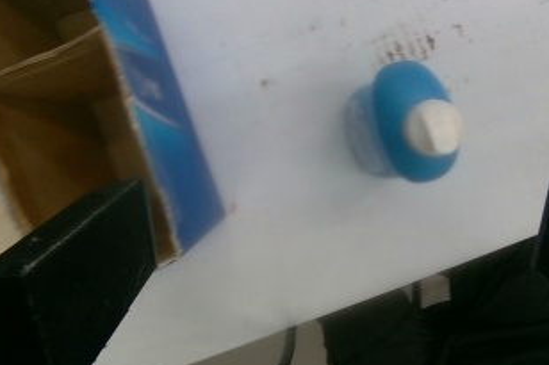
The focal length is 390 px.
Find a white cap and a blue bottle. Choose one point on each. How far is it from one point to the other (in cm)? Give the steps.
White cap: pixel (434, 120), depth ≈ 21.7 cm
Blue bottle: pixel (403, 114), depth ≈ 23.5 cm
Difference in the image plane ≈ 1.4 cm
Depth difference = 23.5 − 21.7 = 1.8 cm
Total distance = √(difference in the image plane² + depth difference²) = √(1.4² + 1.8²) = 2.3 cm
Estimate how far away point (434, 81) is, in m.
0.25
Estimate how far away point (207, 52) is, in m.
0.40
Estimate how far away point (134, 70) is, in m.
0.27
